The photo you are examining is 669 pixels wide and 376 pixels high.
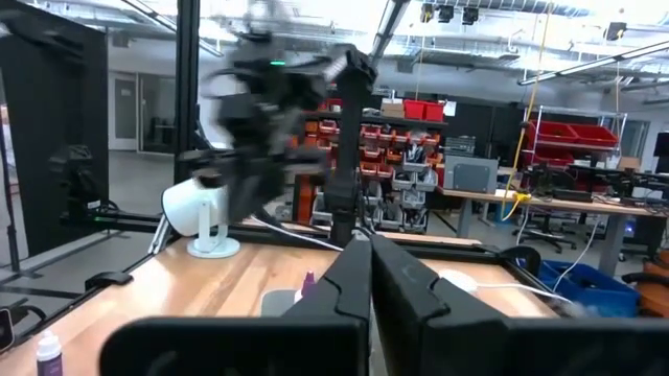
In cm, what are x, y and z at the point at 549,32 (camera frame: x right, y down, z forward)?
(264.5, -195.0, 416.9)

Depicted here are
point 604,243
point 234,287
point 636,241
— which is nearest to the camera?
point 234,287

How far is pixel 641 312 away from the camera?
214.4 centimetres

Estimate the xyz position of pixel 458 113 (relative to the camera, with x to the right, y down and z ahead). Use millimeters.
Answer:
(1370, -858, 3787)

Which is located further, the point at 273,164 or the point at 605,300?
the point at 605,300

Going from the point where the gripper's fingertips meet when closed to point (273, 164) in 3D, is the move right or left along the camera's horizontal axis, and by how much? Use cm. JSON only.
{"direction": "left", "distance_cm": 8.2}

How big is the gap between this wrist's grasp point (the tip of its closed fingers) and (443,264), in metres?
0.672

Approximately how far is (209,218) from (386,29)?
3.962 meters

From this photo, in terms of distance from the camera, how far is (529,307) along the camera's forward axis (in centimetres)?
56.9

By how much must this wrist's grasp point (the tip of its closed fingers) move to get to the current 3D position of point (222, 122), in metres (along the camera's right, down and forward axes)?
(-0.134, -0.092, 0.260)

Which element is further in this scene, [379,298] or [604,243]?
[604,243]

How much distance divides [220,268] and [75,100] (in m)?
2.726

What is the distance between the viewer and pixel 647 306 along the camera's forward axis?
6.971ft

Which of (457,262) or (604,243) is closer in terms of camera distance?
(457,262)

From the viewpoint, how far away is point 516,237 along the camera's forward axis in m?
3.354

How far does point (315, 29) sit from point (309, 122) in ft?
7.597

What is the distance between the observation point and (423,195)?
2281 millimetres

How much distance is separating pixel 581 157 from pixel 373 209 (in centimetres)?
269.2

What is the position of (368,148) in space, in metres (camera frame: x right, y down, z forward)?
(0.218, -0.276, 2.275)

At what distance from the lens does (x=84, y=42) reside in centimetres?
255.6

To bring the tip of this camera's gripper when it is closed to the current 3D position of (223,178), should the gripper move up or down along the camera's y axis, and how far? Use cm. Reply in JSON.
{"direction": "up", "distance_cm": 3.2}

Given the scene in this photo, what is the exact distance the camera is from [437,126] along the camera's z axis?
2190 millimetres

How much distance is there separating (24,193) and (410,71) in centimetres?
422.9

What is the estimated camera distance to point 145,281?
0.541 meters

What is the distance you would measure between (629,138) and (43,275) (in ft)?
20.400

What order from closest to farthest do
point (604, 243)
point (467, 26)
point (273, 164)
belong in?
1. point (273, 164)
2. point (604, 243)
3. point (467, 26)

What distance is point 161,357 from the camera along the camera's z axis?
3.5cm
